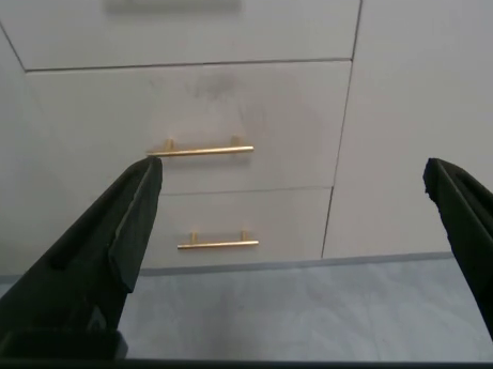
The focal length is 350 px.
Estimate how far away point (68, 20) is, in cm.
36.8
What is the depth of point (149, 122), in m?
0.471
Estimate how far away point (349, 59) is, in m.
0.425
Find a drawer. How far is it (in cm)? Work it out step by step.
Location: (77, 26)
Endpoints: (3, 26), (355, 26)
Span in the image = 355 - 3 = 352 px
True span ≈ 37.9 cm
Depth = focal length * true span / span in the image = 350 * 37.9 / 352 = 37.7 cm
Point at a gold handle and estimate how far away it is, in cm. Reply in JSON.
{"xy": [246, 242], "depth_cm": 68.4}
